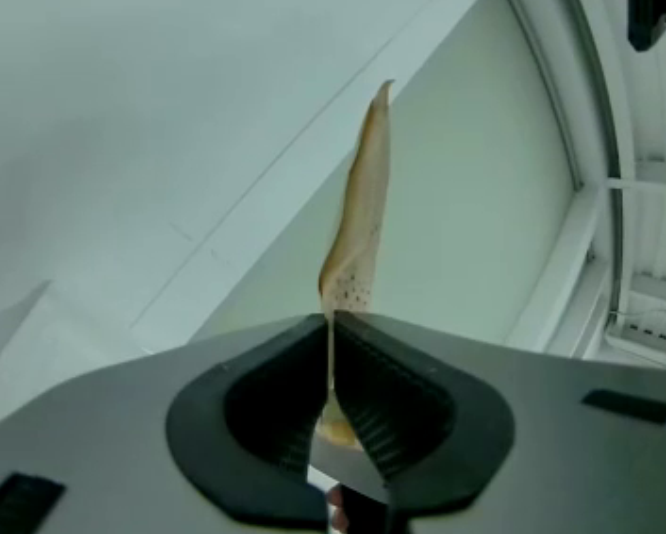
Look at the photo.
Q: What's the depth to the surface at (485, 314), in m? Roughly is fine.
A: 1.31 m or so.
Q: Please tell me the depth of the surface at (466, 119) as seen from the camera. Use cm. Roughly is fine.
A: I'd estimate 85 cm.
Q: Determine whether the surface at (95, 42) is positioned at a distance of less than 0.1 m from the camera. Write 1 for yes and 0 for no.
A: 0
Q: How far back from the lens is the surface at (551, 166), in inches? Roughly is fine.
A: Approximately 52 in.
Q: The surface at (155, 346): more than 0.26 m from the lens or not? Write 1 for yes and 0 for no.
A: 1
